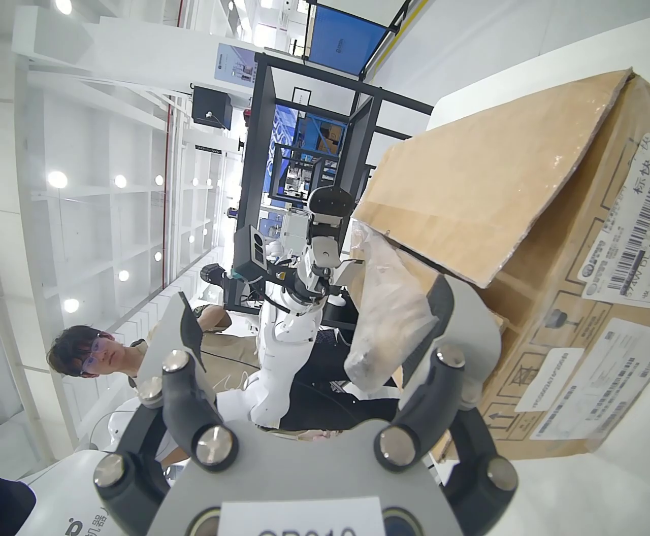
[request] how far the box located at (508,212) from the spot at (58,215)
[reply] ~4448 mm.
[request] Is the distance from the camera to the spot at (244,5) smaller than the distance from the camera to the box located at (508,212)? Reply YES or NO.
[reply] NO.
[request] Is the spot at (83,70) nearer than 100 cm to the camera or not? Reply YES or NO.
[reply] NO.
